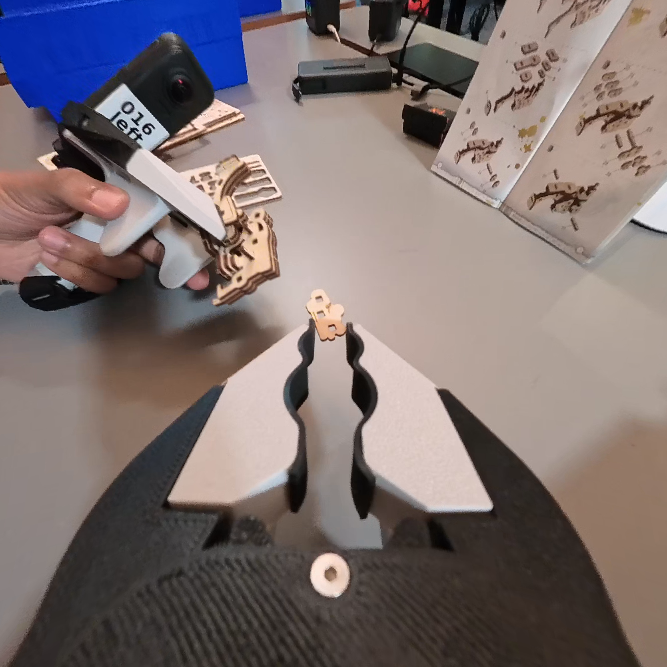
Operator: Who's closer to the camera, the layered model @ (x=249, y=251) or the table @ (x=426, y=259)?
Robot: The layered model
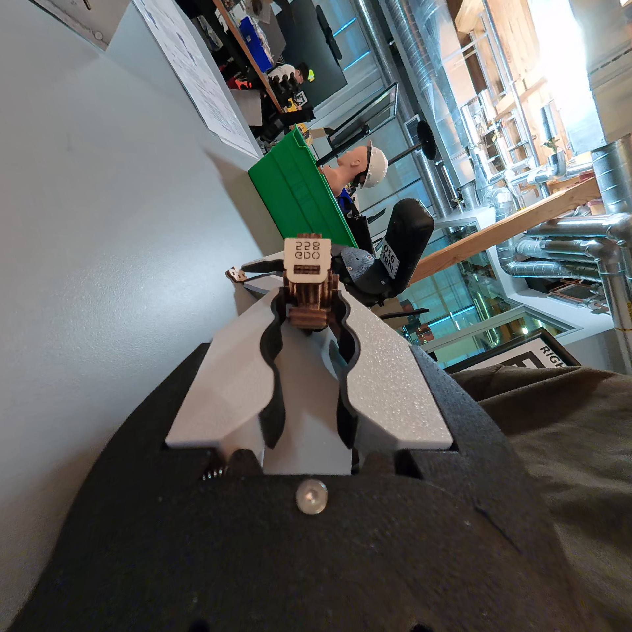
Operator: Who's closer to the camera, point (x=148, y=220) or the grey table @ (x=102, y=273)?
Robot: The grey table @ (x=102, y=273)
